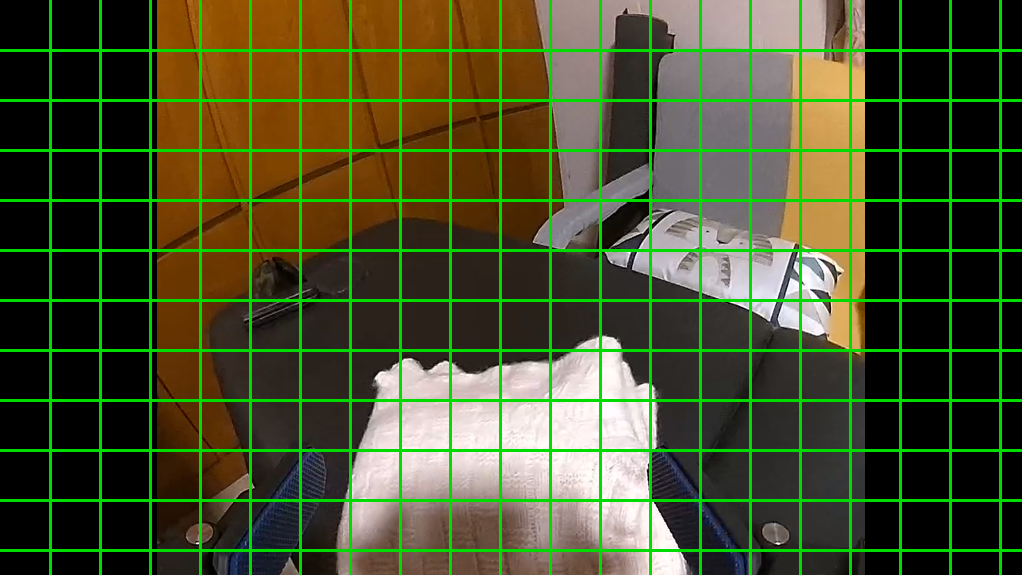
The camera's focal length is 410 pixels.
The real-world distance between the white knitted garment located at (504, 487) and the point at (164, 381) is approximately ninety-nine centimetres.
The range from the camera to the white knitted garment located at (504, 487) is twenty-three centimetres.
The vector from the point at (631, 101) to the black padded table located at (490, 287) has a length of eighty-two centimetres.
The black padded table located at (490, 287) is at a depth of sixty-two centimetres.
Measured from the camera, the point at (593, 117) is one hundred forty-two centimetres away.
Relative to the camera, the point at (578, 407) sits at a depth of twenty-seven centimetres.
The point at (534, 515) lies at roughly twenty-one centimetres from the camera.
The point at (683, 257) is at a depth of seventy-eight centimetres.
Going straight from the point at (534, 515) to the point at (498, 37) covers one hundred forty-two centimetres.
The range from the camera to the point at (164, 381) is seventy-two centimetres.
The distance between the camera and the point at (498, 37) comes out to one hundred twenty-two centimetres.
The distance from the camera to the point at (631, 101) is one hundred eight centimetres.
